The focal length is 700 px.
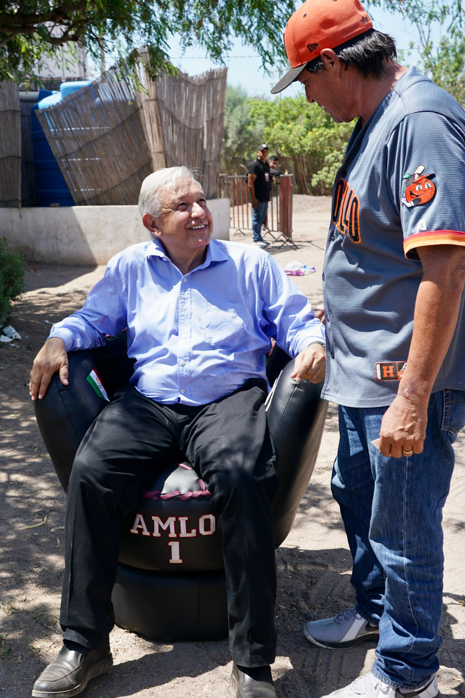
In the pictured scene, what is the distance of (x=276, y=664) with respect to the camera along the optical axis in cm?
241

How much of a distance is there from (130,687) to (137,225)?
29.0 ft

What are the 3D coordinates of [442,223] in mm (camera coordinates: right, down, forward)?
(500, -299, 1675)

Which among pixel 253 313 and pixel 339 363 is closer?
pixel 339 363

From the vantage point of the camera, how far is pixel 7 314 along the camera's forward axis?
6.32 metres

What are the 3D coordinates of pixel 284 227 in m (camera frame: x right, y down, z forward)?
(1.02, -2.39, 13.78)

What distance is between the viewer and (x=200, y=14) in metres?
5.73

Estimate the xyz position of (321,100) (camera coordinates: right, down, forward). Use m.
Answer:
(0.25, -0.71, 2.01)

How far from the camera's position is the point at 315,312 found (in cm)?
298

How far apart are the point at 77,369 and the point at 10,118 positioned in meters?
9.38

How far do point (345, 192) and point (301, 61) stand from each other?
0.38 meters

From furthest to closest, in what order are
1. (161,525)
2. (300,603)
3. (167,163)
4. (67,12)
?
(167,163)
(67,12)
(300,603)
(161,525)

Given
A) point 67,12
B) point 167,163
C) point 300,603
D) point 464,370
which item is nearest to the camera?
point 464,370

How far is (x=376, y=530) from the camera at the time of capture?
2.04 m

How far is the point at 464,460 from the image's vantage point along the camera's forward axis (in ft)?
13.7

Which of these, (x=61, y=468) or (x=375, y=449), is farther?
(x=61, y=468)

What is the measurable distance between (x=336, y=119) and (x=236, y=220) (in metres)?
15.1

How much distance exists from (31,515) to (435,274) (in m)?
2.58

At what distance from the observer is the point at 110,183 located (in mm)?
10725

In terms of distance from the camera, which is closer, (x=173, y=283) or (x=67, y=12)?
(x=173, y=283)

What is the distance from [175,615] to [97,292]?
132 centimetres

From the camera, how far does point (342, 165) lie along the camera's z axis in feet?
6.78

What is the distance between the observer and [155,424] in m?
2.53
